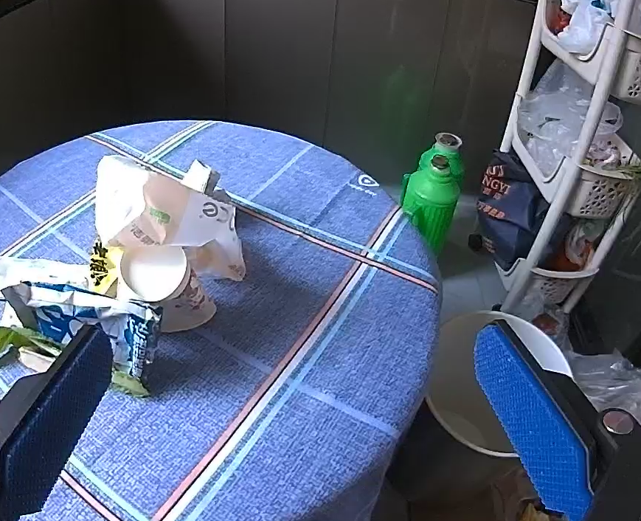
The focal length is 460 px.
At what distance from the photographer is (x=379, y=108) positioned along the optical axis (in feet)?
4.127

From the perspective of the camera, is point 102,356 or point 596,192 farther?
point 596,192

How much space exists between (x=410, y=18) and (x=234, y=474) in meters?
1.154

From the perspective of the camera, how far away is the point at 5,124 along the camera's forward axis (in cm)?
69.8

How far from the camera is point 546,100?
3.193 ft

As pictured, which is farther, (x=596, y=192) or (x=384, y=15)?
(x=384, y=15)

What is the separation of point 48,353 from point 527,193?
101.6 cm

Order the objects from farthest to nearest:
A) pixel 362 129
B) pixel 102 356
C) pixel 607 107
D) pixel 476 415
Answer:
pixel 362 129
pixel 607 107
pixel 476 415
pixel 102 356

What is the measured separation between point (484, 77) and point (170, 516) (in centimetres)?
128.5

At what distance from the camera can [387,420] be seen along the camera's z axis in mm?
332

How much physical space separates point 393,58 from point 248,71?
41.1 centimetres

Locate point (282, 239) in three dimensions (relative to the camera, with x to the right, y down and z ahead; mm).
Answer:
(-39, -22, 468)

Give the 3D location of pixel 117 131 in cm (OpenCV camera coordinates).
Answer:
(-29.7, -18.3, 59.7)

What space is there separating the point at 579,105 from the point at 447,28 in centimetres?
43.5

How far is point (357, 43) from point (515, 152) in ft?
1.693

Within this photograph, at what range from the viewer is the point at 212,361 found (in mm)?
357

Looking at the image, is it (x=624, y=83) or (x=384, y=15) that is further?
(x=384, y=15)

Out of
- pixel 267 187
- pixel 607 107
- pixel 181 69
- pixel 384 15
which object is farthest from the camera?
pixel 181 69

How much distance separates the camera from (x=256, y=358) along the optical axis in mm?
365

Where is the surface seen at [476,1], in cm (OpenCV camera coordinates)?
(43.2, -68.0, 102.6)

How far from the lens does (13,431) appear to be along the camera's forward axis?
0.066m

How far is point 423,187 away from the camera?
103.8cm

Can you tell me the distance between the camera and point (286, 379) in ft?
1.154
